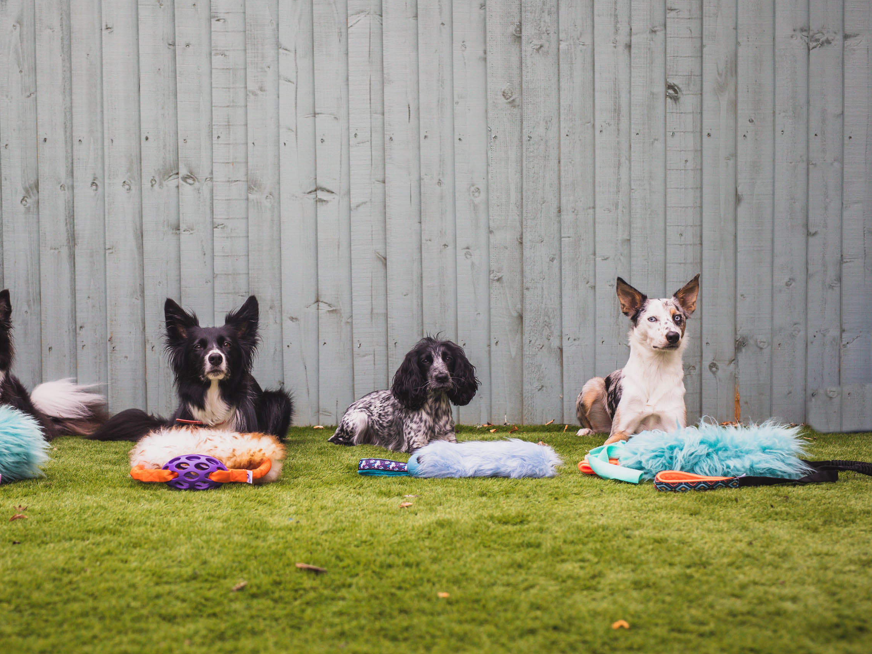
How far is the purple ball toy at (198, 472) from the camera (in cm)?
232.8
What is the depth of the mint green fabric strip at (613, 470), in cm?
245.7
